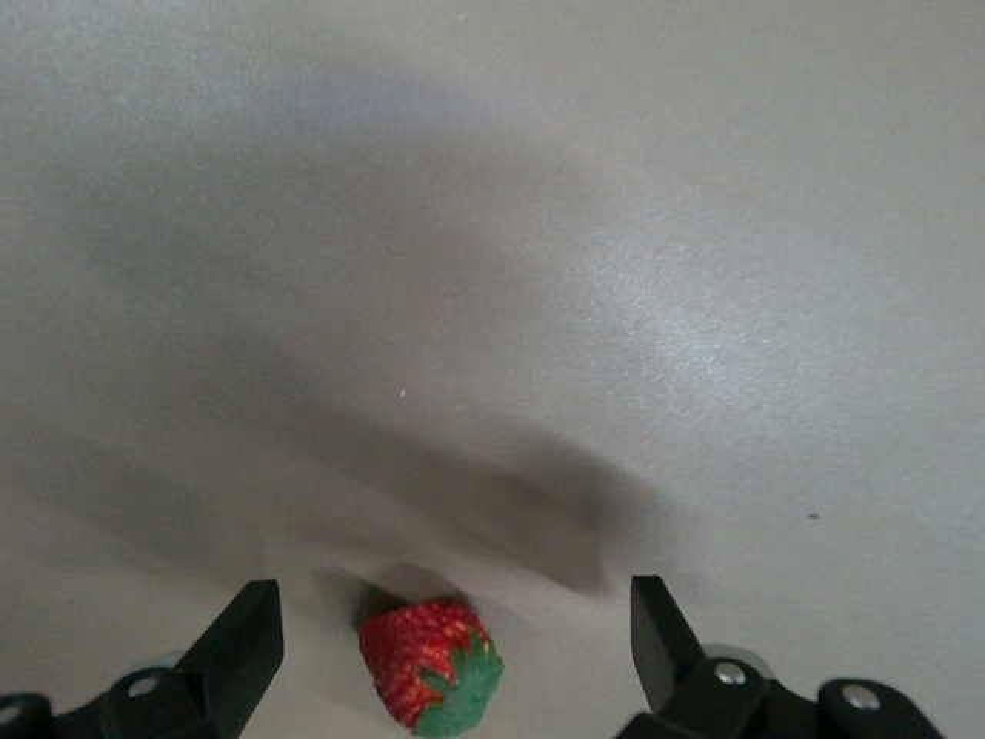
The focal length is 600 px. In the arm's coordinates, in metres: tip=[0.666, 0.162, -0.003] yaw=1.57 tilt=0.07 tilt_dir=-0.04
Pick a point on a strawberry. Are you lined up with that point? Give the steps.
Strawberry: pixel (430, 664)
Where the gripper would land: (457, 588)
Offset right in the image ≈ -0.005 m
Offset up in the image ≈ -0.006 m
Image right, in the arm's axes = (cos(yaw), sin(yaw)) = (cos(1.57), sin(1.57)) = (0.001, 1.000)
Image up, in the arm's axes = (-sin(yaw), cos(yaw)) = (-1.000, 0.001)
Move = offset right × image right + offset up × image up = -0.005 × (0.001, 1.000) + (-0.006) × (-1.000, 0.001) = (0.006, -0.005) m
New position = tip + move = (0.666, 0.162) + (0.006, -0.005) = (0.672, 0.157) m
Length of the move = √(0.006² + (-0.005)²) = 0.008 m
Lined up (within 0.02 m)? 0.008 < 0.02, so yes
